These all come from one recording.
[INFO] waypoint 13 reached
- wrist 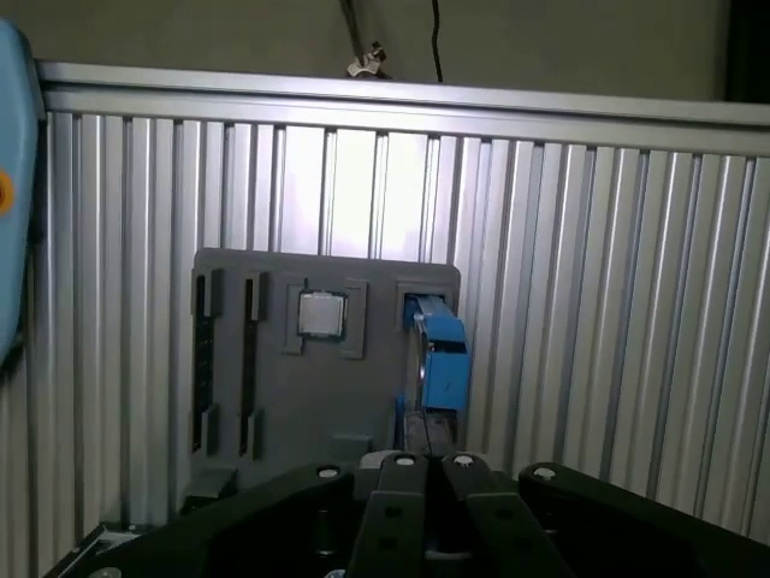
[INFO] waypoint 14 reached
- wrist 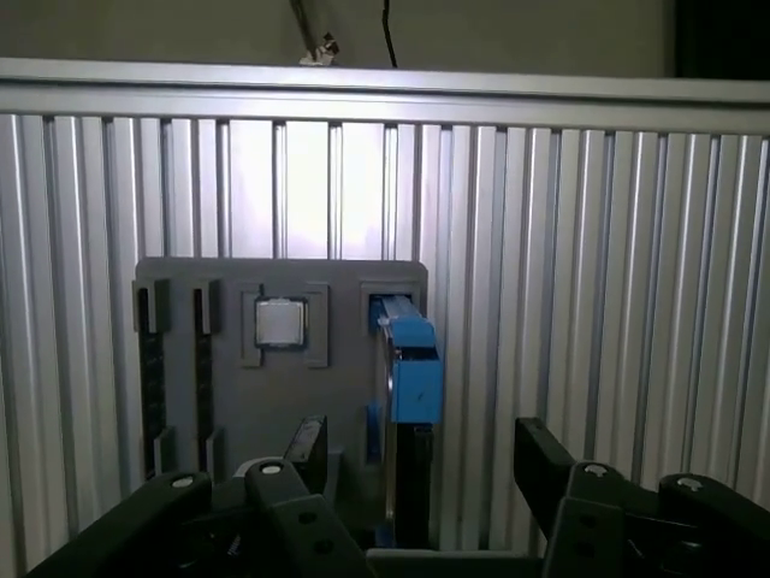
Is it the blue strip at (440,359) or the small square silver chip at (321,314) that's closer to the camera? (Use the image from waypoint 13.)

Of the blue strip at (440,359) and the small square silver chip at (321,314), the lower depth value goes to the blue strip.

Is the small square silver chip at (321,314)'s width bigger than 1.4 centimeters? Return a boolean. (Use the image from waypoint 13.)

true

